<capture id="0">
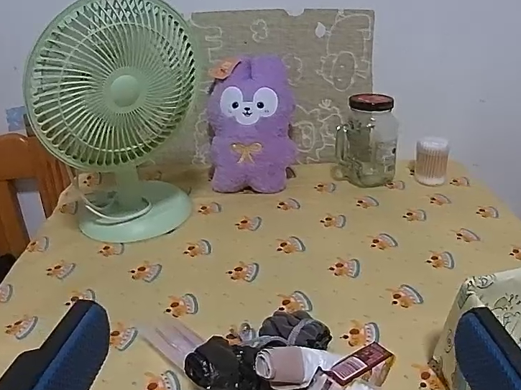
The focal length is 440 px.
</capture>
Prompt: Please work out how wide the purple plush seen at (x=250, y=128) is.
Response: 0.13 m.

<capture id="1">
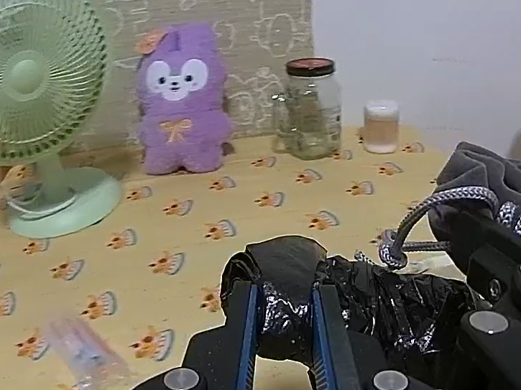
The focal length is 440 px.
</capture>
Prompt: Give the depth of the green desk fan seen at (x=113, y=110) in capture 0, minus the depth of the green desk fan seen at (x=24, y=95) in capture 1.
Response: 0.07 m.

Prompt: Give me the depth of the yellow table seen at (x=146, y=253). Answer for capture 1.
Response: 0.47 m.

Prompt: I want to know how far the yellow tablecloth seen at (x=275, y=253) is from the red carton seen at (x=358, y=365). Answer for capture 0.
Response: 0.26 m.

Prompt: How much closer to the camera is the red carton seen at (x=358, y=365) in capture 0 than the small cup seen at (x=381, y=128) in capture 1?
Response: 0.38 m.

